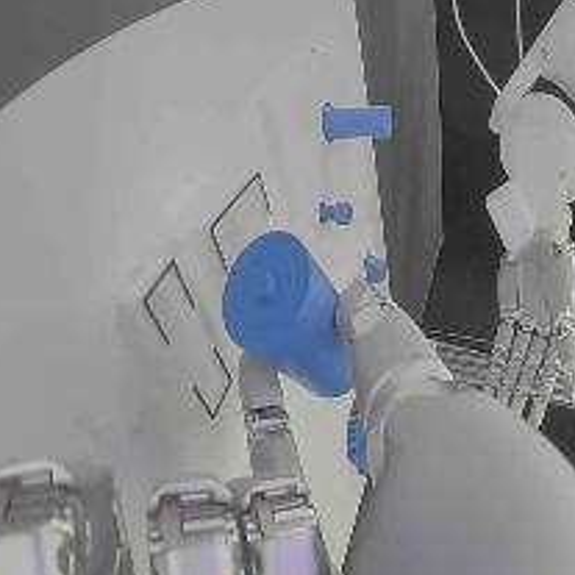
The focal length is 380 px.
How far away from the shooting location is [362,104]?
32.0 cm

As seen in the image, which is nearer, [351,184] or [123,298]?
[123,298]

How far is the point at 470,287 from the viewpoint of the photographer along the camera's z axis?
0.929 m

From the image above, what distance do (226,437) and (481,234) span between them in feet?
2.755

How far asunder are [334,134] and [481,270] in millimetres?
788

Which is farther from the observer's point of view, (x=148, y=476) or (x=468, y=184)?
(x=468, y=184)

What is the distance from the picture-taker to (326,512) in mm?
294

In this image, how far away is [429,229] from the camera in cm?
65.7

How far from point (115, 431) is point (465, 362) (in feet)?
3.332

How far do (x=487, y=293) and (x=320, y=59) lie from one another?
0.834 metres

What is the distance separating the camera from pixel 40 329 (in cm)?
10.8

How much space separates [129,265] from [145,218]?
1.6 cm

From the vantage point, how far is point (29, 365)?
104 millimetres

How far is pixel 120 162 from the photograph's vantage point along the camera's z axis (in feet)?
0.440

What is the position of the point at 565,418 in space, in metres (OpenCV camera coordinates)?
(0.744, 0.241, 0.792)

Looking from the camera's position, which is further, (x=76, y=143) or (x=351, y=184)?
(x=351, y=184)

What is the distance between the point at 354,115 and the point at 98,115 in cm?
16.2

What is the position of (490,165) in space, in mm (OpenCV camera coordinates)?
(428, -241, 753)

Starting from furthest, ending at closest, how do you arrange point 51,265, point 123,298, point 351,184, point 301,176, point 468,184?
point 468,184 → point 351,184 → point 301,176 → point 123,298 → point 51,265

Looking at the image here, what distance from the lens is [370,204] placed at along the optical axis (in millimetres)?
352

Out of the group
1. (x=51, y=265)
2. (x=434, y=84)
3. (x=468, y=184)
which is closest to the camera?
(x=51, y=265)

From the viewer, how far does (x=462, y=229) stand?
2.829ft

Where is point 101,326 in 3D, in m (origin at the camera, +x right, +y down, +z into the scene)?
(-0.066, 0.007, 0.126)
